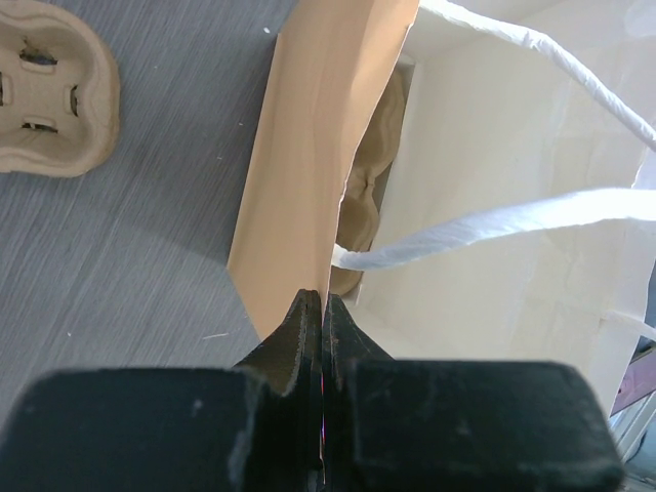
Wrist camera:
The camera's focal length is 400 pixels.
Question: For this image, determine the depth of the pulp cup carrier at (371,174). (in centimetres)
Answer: 34.5 centimetres

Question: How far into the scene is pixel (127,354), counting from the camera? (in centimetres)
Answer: 37.1 centimetres

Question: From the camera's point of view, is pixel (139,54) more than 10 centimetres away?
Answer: Yes

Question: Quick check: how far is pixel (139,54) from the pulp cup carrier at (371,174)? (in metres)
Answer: 0.209 metres

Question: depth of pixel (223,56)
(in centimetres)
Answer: 33.4 centimetres

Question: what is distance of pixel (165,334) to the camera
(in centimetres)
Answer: 37.7 centimetres

